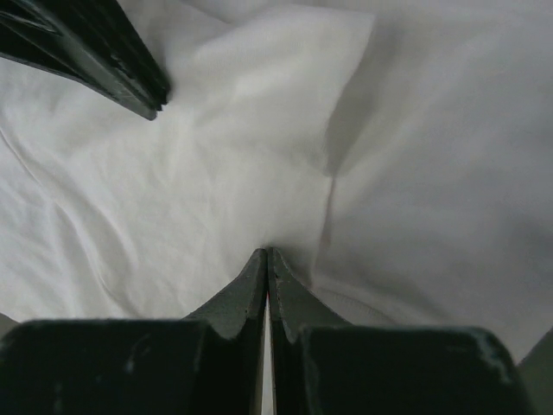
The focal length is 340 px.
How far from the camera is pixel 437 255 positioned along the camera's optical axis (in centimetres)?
12.3

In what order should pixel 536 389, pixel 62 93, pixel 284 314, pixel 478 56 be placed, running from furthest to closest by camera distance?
pixel 62 93 > pixel 536 389 > pixel 478 56 > pixel 284 314

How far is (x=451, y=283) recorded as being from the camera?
12.4 centimetres

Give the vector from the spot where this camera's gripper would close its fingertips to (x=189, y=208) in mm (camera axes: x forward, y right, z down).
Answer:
(6, -36, -21)

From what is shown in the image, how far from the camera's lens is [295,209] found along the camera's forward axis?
13.8 centimetres

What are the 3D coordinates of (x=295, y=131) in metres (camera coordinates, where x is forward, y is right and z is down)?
(0.129, 0.007, -0.030)

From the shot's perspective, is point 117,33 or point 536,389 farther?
point 536,389

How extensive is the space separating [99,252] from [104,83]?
0.09m

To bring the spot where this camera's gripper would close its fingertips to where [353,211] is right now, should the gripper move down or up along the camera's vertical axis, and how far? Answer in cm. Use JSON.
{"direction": "up", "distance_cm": 2.0}

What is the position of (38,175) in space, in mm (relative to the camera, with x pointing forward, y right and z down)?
(173, -123, -18)

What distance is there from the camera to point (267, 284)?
106 mm

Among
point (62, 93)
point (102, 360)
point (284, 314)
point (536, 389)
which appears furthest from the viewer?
point (62, 93)

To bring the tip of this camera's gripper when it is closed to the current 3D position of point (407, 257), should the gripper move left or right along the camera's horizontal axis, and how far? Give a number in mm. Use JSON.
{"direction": "right", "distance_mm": 53}

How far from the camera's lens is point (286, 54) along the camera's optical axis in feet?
0.39

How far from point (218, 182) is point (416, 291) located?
0.09 meters

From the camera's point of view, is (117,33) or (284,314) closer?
(284,314)

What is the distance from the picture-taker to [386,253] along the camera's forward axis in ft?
0.43

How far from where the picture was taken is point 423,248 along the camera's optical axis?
0.12 m

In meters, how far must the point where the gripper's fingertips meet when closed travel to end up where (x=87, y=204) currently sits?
0.10

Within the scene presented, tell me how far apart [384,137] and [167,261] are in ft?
0.37

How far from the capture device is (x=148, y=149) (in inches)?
6.02

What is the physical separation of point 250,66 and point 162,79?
1.26 inches

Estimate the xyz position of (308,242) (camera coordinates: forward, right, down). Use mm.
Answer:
(140, 13, 13)

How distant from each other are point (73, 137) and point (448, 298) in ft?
0.59

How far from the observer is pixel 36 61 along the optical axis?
11.8cm

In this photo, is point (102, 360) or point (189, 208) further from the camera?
point (189, 208)

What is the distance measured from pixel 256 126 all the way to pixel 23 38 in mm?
85
